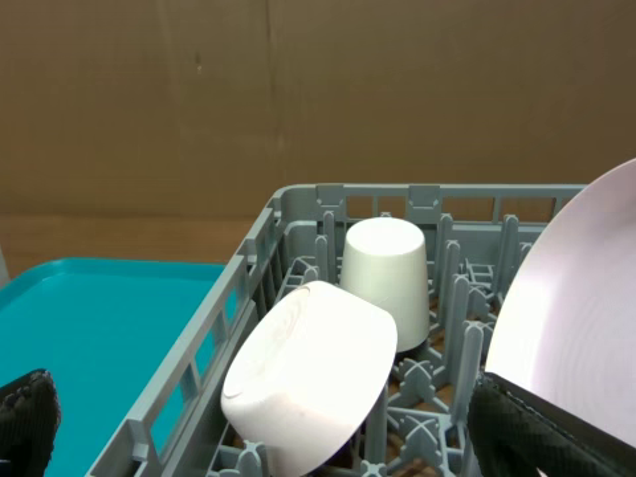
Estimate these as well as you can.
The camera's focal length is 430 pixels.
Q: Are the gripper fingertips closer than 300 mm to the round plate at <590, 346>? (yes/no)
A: yes
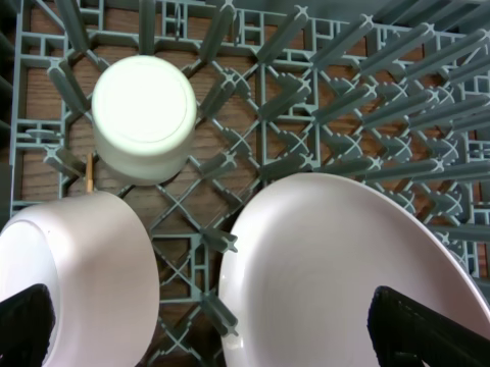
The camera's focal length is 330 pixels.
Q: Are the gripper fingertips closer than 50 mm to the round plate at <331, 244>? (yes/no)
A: no
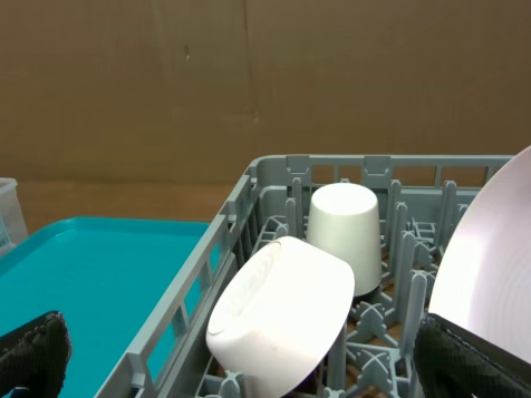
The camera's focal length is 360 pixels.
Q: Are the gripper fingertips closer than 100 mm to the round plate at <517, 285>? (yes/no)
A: no
